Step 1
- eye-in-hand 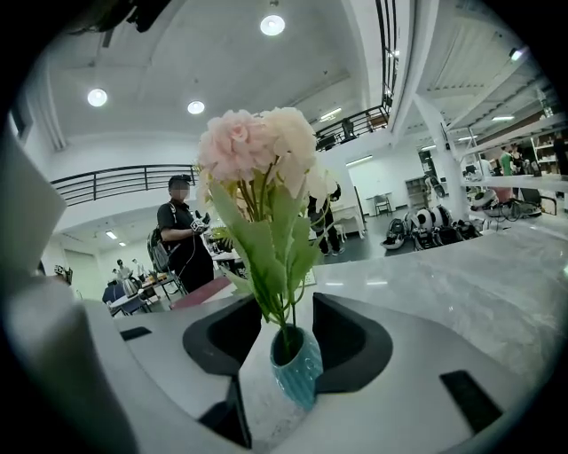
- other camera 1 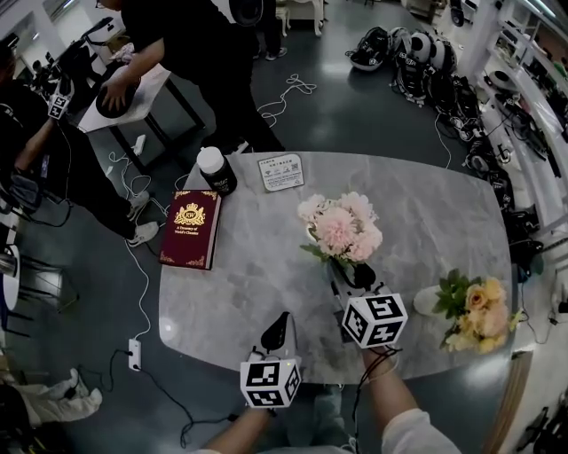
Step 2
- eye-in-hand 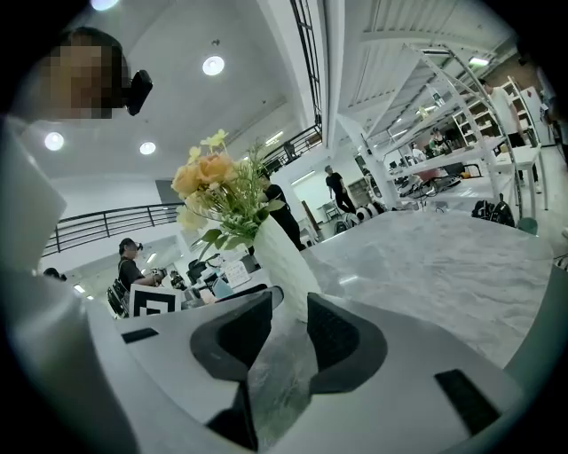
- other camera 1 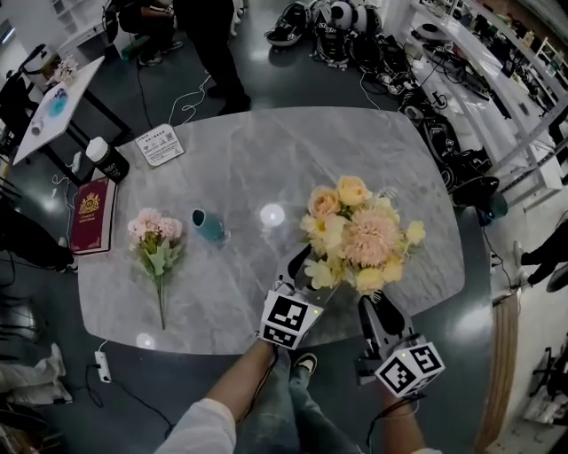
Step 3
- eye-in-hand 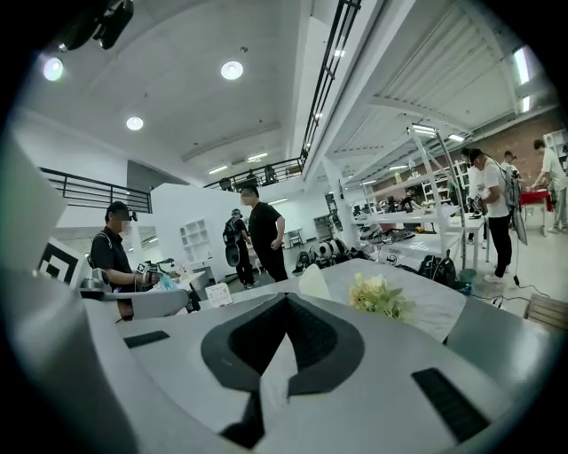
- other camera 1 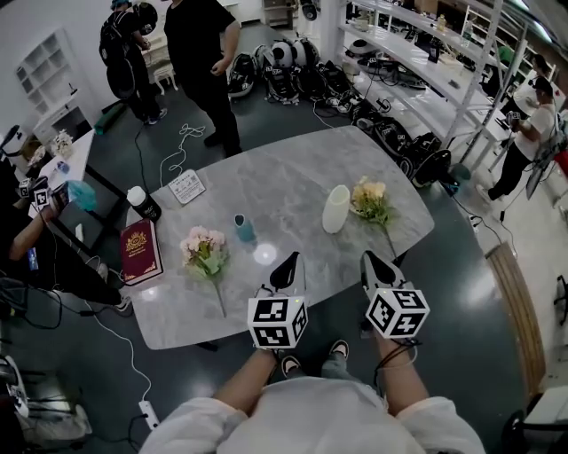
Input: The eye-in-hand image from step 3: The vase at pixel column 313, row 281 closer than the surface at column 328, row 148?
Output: yes
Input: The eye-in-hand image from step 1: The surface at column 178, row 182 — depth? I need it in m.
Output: 1.00
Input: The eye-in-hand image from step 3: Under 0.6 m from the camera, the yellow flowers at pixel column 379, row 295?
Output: yes
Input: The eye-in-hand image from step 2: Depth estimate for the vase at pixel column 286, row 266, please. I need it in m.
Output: 0.20
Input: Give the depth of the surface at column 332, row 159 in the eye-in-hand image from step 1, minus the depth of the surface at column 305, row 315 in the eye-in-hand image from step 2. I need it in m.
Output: 2.86
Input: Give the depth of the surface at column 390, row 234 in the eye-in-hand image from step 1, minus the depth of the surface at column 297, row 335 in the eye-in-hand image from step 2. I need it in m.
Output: 1.78
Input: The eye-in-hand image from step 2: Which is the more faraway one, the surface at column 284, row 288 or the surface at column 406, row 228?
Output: surface at column 406, row 228
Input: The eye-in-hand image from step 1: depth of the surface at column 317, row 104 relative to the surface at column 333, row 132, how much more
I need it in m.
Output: 0.82
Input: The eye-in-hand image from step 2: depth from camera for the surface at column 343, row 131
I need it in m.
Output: 3.18
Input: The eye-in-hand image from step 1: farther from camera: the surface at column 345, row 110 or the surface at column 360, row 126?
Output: surface at column 345, row 110
